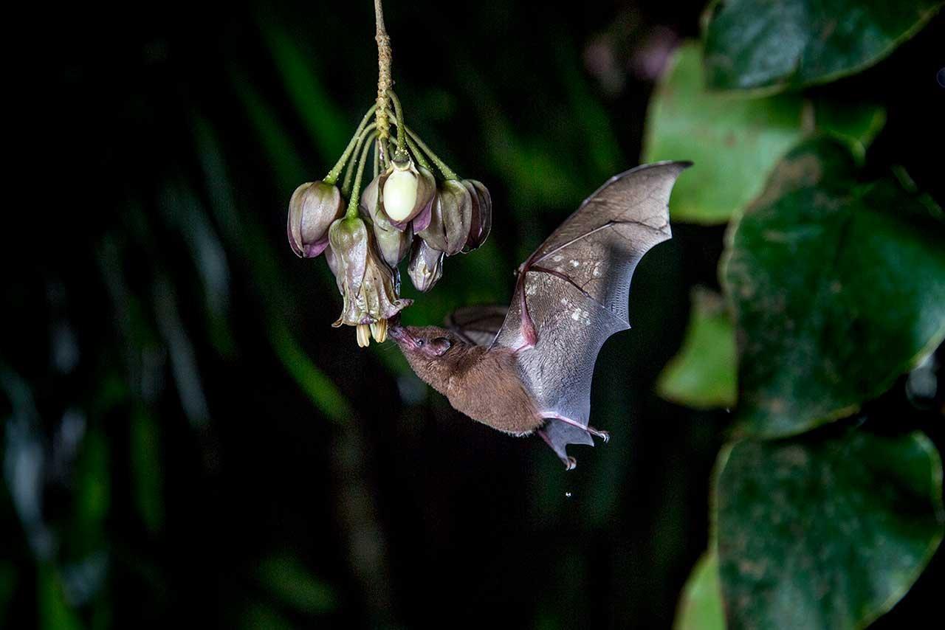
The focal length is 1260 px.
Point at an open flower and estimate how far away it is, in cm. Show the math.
Pixel: (363, 276)
Endpoints: (345, 218), (379, 330)
Span in the image = sqrt((379 - 345)^2 + (330 - 218)^2) = 117 px
Real span: about 3.5 cm
Depth = focal length * real span / span in the image = 1260 * 3.5 / 117 = 37.7 cm
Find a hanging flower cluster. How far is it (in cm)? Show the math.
Pixel: (387, 220)
Endpoints: (337, 326), (421, 141)
Span in the image = sqrt((421 - 337)^2 + (326 - 141)^2) = 203 px
Real span: about 6.1 cm
Depth = focal length * real span / span in the image = 1260 * 6.1 / 203 = 37.9 cm
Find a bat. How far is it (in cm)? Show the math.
Pixel: (550, 317)
Endpoints: (471, 417), (681, 161)
Span in the image = sqrt((681 - 471)^2 + (417 - 161)^2) = 331 px
Real span: about 11.0 cm
Depth = focal length * real span / span in the image = 1260 * 11.0 / 331 = 41.9 cm
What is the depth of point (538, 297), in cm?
42.6
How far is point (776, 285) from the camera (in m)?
0.494
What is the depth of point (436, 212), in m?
0.379
